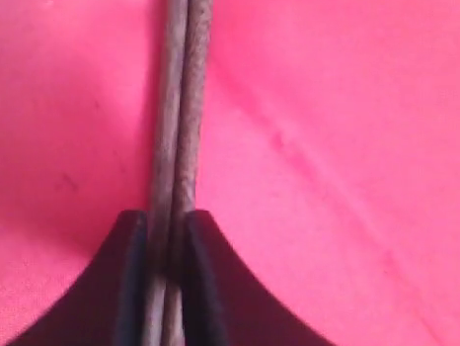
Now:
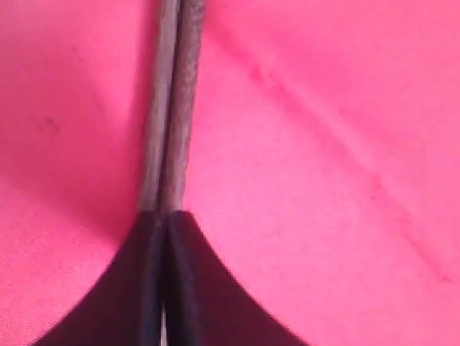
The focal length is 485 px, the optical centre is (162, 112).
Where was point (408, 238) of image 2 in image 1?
[417, 314]
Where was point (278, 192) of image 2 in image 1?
[296, 263]
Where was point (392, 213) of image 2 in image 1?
[403, 288]
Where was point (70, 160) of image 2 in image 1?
[86, 222]
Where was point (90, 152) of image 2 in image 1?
[107, 214]
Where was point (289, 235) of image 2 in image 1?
[307, 309]
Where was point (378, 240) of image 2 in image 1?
[390, 316]
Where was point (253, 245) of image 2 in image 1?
hidden
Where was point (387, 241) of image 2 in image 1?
[399, 317]
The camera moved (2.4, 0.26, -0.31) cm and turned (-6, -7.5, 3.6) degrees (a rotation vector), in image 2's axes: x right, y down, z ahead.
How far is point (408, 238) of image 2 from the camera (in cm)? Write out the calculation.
Same point in image 1: (417, 314)
Lens distortion: small
With the camera's turn undone = (417, 314) rotated by (6, 7.5, -3.6) degrees = (504, 252)
Parallax in x = 504 - 408 = 96 px
Pixels from centre = 504 - 162 = 342 px
Depth = (focal length * move right - pixels from centre * move ahead) / parallax = (485 * 2.4 - 342 * (-0.31)) / 96 = (1164 - (-106.02)) / 96 = 1270.02 / 96 = 13.2 cm
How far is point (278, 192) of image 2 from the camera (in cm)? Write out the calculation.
Same point in image 1: (296, 263)
Lens distortion: small
With the camera's turn undone = (296, 263) rotated by (6, 7.5, -3.6) degrees = (371, 204)
Parallax in x = 371 - 278 = 93 px
Pixels from centre = 371 - 162 = 209 px
Depth = (focal length * move right - pixels from centre * move ahead) / parallax = (485 * 2.4 - 209 * (-0.31)) / 93 = (1164 - (-64.79)) / 93 = 1228.79 / 93 = 13.2 cm
